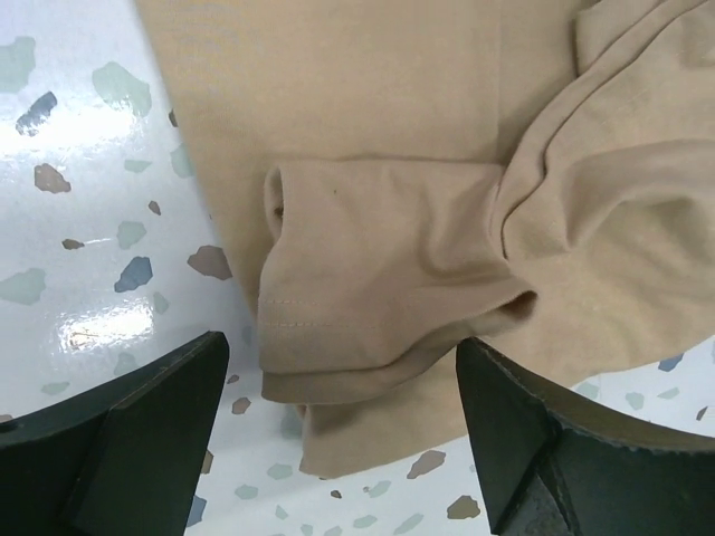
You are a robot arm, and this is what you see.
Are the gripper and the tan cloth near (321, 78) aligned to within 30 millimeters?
No.
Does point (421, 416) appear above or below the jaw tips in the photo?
Below.
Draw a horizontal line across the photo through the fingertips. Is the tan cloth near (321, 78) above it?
Yes.
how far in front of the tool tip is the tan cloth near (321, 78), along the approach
6.6 centimeters.
